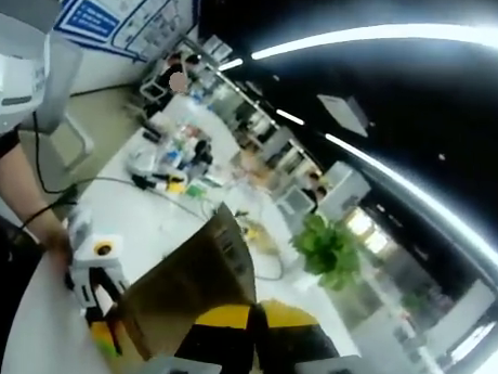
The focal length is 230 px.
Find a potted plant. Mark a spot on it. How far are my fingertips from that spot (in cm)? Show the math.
Where the fingertips would meet: pixel (271, 292), depth ≈ 12.8 cm
Potted plant: pixel (327, 246), depth ≈ 85.2 cm
Forward = object depth − fingertip depth = 85.2 − 12.8 = 72.4 cm
Right of the fingertips ≈ 28.1 cm
Down from the fingertips ≈ 13.2 cm
Straight-line distance = √(forward² + right² + down²) = √(72.4² + 28.1² + 13.2²) = 78.8 cm
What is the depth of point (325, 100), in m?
3.903
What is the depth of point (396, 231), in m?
4.812
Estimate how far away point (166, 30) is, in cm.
358.8
